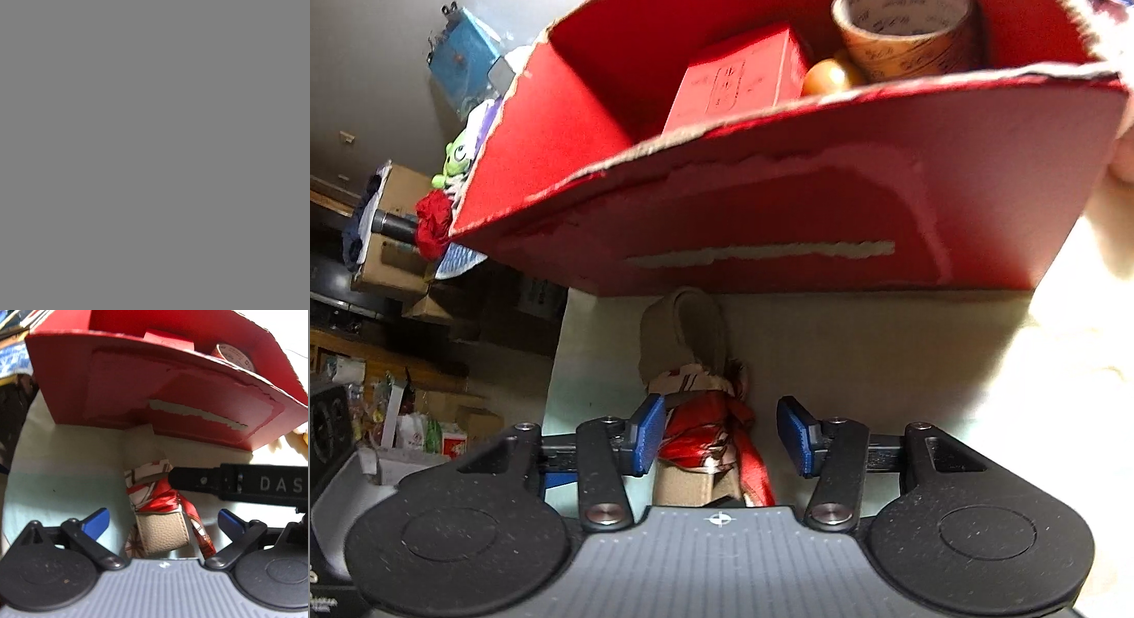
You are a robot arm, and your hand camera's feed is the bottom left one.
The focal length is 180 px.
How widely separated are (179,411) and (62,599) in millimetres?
167

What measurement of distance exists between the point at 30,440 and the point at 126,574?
19.6cm

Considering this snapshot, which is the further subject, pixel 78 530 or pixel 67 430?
pixel 67 430

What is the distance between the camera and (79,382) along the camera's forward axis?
0.412ft

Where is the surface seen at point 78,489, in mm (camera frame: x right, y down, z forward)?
(-80, 27, 172)

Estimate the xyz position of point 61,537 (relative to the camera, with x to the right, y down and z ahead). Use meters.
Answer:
(-0.055, 0.043, 0.087)

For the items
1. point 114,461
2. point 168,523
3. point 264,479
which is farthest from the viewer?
point 114,461

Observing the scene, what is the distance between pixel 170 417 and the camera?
0.580 feet

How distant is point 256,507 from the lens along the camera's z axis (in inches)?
8.82

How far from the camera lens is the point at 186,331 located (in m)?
0.225

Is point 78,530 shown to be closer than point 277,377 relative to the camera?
Yes

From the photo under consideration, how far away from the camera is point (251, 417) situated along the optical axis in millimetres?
160

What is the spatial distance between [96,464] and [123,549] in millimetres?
94

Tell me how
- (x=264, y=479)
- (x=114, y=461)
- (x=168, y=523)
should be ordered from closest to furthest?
(x=264, y=479) → (x=168, y=523) → (x=114, y=461)

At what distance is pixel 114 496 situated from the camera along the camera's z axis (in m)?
0.180

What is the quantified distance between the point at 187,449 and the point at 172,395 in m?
0.092

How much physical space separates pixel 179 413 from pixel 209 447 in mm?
84

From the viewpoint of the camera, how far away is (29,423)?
17.9 cm

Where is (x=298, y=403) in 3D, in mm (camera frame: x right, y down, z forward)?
(141, -61, 120)

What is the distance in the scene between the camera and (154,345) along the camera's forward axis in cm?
9.4

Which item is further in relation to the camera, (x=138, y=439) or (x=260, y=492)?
(x=138, y=439)

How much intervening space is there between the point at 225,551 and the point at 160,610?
39 millimetres

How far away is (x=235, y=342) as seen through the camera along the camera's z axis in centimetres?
23.0
